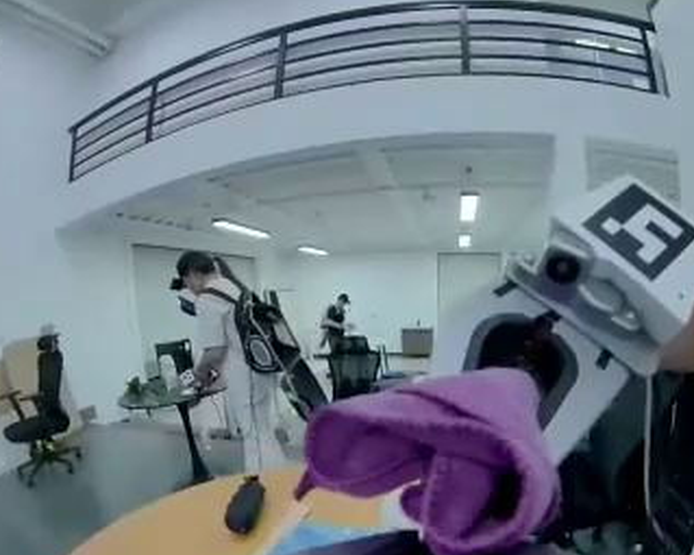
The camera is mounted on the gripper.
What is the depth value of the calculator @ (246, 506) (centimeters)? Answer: Close to 59.4 cm.
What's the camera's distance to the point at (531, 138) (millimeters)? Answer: Estimated at 2074 mm.
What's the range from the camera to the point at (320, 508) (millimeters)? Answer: It's about 621 mm away.
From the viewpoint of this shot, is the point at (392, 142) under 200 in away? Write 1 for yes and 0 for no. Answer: 1
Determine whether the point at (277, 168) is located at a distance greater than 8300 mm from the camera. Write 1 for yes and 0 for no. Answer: 0
